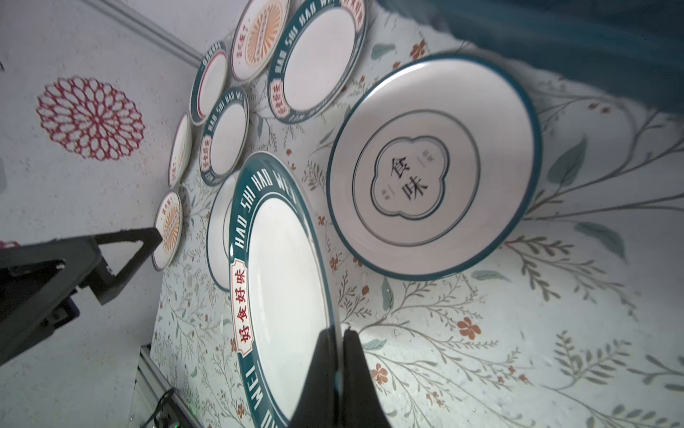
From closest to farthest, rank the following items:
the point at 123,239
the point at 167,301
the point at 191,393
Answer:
the point at 123,239
the point at 191,393
the point at 167,301

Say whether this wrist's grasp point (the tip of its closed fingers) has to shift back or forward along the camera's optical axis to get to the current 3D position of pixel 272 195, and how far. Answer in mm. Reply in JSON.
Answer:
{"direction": "forward", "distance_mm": 76}

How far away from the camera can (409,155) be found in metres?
0.225

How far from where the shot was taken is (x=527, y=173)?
0.154 m

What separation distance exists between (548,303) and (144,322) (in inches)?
31.61

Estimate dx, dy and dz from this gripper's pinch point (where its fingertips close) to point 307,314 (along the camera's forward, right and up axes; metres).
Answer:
(0.055, -0.019, -0.012)

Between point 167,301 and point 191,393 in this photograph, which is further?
point 167,301

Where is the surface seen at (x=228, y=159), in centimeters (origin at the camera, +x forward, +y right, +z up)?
(45.2, -21.1, 8.6)

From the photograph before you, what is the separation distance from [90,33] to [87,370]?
27.62 inches

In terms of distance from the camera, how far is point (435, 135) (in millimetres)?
212

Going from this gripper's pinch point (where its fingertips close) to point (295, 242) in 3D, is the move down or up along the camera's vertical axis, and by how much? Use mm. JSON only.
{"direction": "up", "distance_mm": 29}

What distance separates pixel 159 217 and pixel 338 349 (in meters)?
0.709

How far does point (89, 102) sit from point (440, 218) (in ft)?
2.497

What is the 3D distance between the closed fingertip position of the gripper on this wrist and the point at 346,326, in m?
0.158

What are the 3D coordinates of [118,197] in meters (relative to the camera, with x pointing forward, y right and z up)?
(0.570, -0.531, 0.023)

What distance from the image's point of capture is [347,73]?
27.2 centimetres

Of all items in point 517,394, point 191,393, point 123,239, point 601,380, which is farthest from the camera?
point 191,393

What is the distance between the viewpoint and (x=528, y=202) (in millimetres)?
149

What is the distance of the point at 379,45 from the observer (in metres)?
0.269

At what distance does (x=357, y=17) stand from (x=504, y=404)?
0.368m

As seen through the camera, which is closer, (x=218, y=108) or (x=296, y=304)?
(x=296, y=304)

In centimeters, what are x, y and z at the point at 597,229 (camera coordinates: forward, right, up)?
(14.2, 15.4, -1.2)

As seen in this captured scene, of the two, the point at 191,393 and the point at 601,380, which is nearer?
the point at 601,380

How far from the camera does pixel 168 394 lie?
43.9 cm

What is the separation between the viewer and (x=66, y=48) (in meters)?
0.505

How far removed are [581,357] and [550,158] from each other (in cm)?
11.5

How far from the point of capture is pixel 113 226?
1.849 feet
